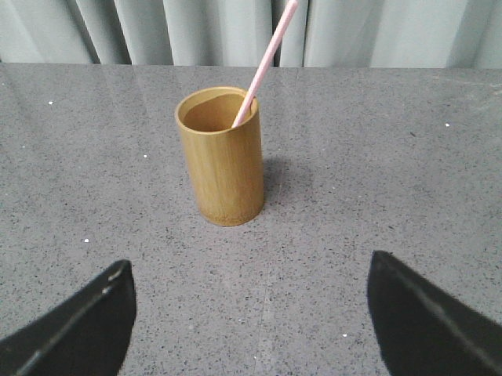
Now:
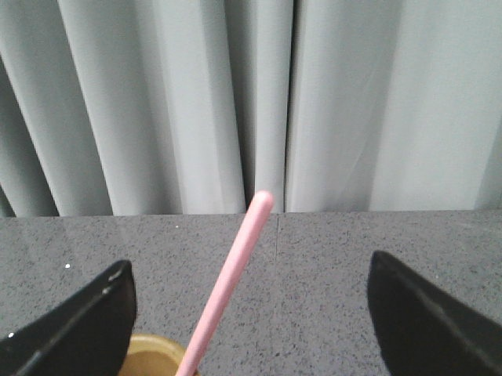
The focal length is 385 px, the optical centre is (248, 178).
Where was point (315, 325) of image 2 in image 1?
[316, 127]
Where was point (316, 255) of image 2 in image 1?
[322, 92]
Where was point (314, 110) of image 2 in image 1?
out of view
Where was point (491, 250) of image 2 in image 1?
[447, 92]
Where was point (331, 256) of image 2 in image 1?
[333, 93]
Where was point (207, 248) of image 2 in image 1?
[245, 86]
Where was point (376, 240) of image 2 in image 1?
[367, 84]
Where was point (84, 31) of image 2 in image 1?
out of view
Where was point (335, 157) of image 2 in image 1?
[345, 21]
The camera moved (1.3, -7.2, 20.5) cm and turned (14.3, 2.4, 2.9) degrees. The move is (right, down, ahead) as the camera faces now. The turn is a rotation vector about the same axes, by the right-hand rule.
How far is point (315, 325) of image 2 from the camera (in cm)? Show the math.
In image 1: (316, 127)
Lens distortion: small
Without the rotation = (316, 127) rotated by (-14.3, -2.4, -2.9) degrees = (299, 221)
Parallax in y = 221 - 325 = -104 px
Pixels from centre = 221 - 178 = 43 px
Depth = (focal length × move down - pixels from centre × move ahead) / parallax = (385 × (-7.2) - 43 × 20.5) / (-104) = (-2772 - 881.5) / (-104) = -3653.5 / (-104) = 35.1 cm
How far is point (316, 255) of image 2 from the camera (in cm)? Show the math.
In image 1: (322, 92)
Lens distortion: small
Without the rotation = (322, 92) rotated by (-14.3, -2.4, -2.9) degrees = (302, 187)
Parallax in y = 187 - 255 = -68 px
Pixels from centre = 187 - 178 = 9 px
Depth = (focal length × move down - pixels from centre × move ahead) / parallax = (385 × (-7.2) - 9 × 20.5) / (-68) = (-2772 - 184.5) / (-68) = -2956.5 / (-68) = 43.5 cm
